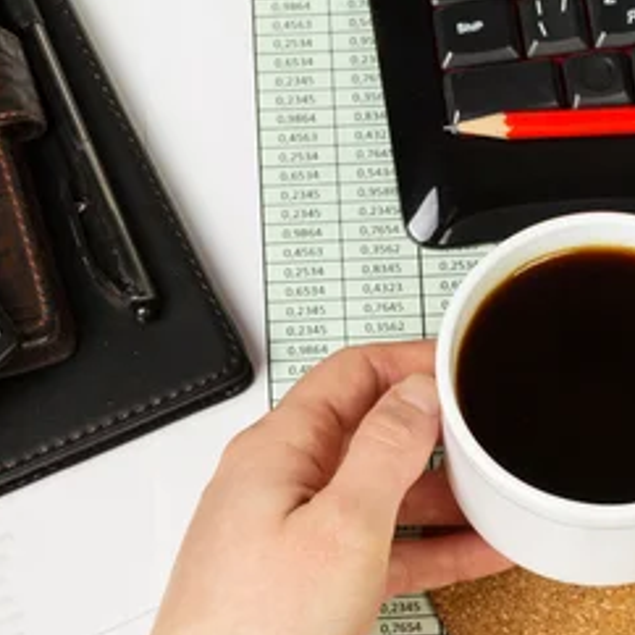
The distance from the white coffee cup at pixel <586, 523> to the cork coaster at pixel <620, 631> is 4.2 inches.
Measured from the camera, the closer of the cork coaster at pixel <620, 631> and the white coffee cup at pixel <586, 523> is the white coffee cup.
